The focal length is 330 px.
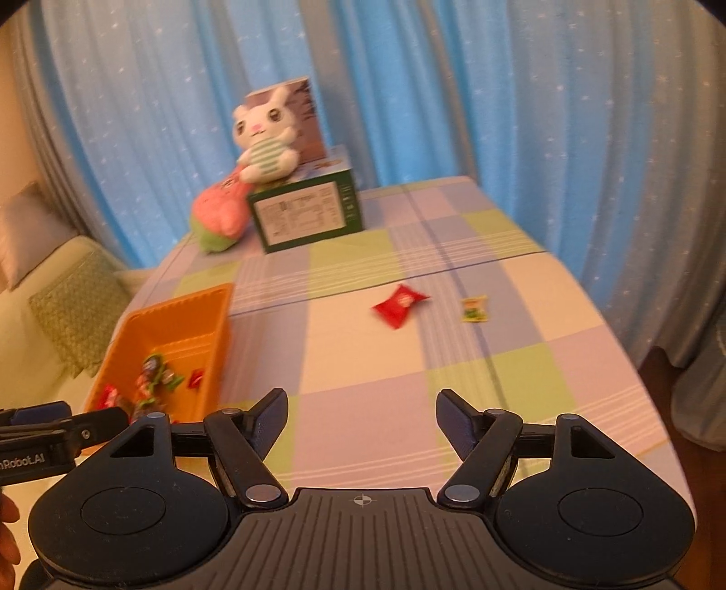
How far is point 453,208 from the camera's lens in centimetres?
65.2

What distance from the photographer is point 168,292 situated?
0.633 meters

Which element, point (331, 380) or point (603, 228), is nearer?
point (331, 380)

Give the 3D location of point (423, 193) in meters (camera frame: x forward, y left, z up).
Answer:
(0.741, -0.141, 0.278)

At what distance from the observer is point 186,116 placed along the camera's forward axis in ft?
2.645

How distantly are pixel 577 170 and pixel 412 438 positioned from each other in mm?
844

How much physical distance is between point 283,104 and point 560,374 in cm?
64.5

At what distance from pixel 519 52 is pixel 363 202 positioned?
0.564 metres

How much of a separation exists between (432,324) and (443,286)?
0.257 feet

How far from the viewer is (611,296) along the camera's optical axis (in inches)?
38.81

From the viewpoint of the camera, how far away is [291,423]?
0.355 m

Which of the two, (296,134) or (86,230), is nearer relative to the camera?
(296,134)

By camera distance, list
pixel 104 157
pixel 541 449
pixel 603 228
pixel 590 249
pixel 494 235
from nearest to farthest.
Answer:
pixel 541 449
pixel 494 235
pixel 603 228
pixel 590 249
pixel 104 157

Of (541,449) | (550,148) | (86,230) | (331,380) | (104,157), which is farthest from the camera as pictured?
(86,230)

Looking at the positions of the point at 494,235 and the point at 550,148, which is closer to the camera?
the point at 494,235

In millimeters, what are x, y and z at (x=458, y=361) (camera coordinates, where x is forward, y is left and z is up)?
(373, -109, -53)

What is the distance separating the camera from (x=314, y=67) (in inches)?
25.84

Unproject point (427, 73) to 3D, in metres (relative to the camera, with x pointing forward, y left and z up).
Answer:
(0.671, -0.160, 0.588)

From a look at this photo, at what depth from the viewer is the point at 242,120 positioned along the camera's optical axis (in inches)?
21.74

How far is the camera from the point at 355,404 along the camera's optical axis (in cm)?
35.8

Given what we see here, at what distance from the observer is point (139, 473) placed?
0.055 m

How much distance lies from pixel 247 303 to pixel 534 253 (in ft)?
1.558

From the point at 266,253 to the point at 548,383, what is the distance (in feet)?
1.795
